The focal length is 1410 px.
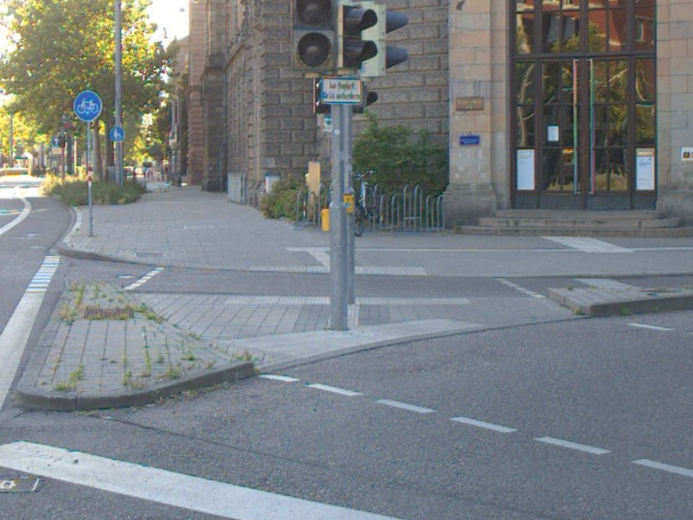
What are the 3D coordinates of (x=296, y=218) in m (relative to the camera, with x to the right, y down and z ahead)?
(-1.14, -0.91, 32.27)

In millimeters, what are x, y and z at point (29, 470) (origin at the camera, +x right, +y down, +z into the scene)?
(-1615, 1024, 7140)

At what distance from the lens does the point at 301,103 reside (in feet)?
130

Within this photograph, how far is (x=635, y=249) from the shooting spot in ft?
85.1

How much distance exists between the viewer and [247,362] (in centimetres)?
1044

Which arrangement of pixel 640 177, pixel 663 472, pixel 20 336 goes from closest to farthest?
pixel 663 472 → pixel 20 336 → pixel 640 177

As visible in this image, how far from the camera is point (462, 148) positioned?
3041cm

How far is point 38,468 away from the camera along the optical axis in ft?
23.6

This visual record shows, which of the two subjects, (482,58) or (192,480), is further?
(482,58)

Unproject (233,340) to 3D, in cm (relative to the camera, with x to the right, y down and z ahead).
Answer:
(-99, 67, 1229)

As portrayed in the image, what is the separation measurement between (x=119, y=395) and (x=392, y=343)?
3.75m

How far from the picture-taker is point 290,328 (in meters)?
13.1

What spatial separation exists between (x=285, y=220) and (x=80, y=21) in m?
38.9

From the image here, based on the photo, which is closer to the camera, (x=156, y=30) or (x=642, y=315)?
(x=642, y=315)

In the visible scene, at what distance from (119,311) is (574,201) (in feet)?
59.2

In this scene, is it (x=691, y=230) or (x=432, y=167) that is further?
(x=432, y=167)

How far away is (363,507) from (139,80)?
65591mm

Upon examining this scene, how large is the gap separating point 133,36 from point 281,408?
64085mm

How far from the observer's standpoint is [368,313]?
47.5 ft

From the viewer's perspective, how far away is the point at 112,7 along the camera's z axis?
7450cm

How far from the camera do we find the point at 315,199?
31.9m

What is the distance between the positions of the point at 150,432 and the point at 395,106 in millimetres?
25126

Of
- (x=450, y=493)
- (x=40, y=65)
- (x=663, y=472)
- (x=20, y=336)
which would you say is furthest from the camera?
(x=40, y=65)
